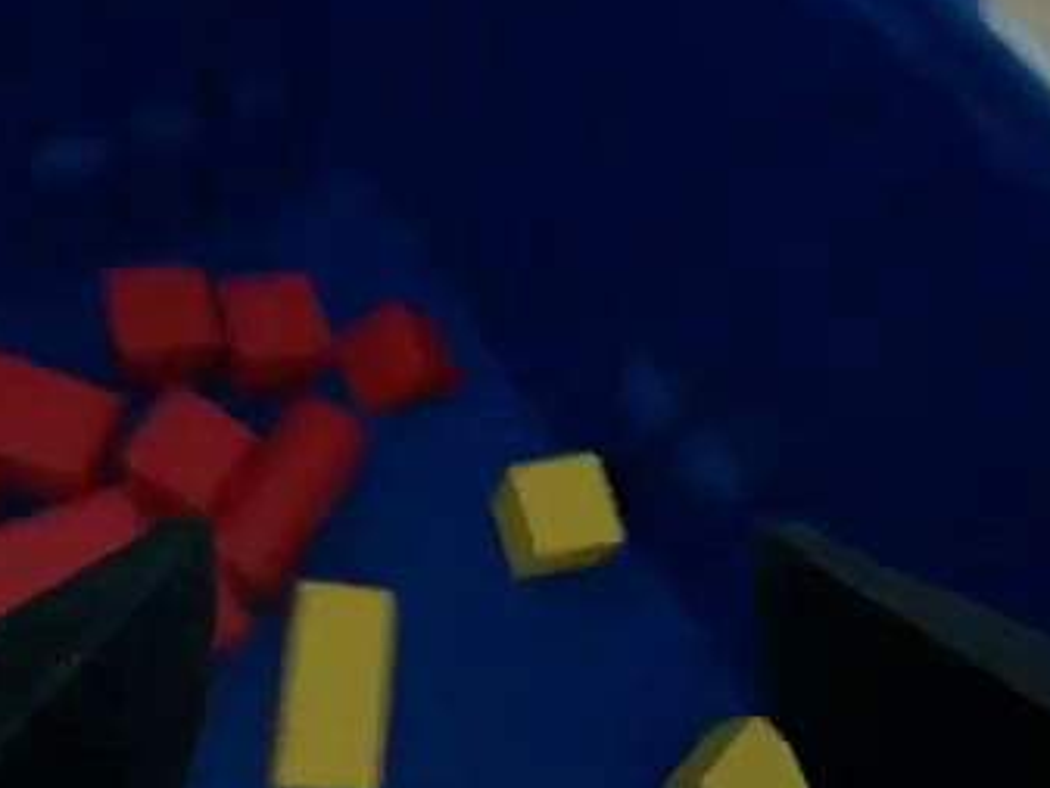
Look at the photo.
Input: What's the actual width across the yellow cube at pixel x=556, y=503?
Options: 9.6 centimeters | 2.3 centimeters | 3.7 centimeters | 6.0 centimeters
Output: 3.7 centimeters
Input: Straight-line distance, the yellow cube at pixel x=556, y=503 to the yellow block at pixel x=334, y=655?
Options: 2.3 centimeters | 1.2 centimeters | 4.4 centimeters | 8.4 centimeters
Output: 8.4 centimeters
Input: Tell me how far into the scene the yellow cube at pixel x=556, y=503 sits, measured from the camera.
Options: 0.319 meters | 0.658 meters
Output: 0.319 meters
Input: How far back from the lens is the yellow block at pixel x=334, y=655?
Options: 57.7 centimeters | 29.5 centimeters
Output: 29.5 centimeters
